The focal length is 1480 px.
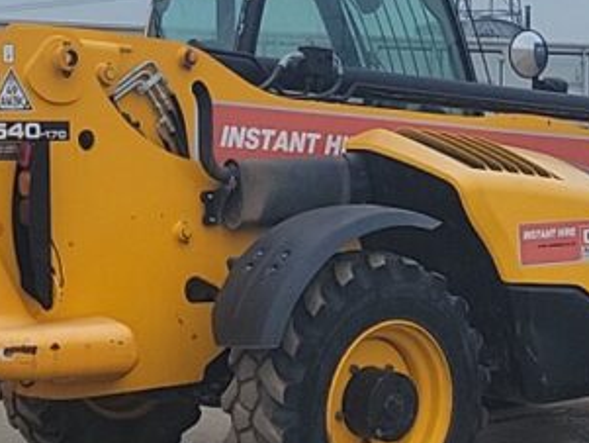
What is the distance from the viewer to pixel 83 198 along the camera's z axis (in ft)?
16.5

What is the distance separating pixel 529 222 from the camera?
567 centimetres

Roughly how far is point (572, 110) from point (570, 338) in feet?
3.98

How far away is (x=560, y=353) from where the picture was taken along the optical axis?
5.79 meters

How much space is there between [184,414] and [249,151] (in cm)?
168

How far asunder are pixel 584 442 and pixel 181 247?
2702 mm

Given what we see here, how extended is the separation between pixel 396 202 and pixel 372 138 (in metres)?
0.27

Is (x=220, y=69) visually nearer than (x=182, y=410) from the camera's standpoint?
Yes

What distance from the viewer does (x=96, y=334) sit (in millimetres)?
4964

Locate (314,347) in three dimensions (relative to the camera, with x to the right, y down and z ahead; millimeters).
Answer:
(66, 426, 5005)

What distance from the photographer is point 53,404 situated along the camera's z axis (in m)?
6.39

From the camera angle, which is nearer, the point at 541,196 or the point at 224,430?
the point at 541,196

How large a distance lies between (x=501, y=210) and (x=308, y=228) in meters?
0.86

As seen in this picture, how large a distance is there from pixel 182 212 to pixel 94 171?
0.40 metres

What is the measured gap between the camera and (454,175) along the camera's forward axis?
18.0ft

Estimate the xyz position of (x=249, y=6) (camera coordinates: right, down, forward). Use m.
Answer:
(-0.18, -0.86, 5.89)

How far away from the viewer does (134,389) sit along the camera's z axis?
525cm

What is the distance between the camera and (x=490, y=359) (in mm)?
5868

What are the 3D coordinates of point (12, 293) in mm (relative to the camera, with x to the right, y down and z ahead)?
(-961, 243, 5025)

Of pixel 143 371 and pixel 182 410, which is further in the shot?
pixel 182 410

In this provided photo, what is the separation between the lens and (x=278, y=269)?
16.4 ft
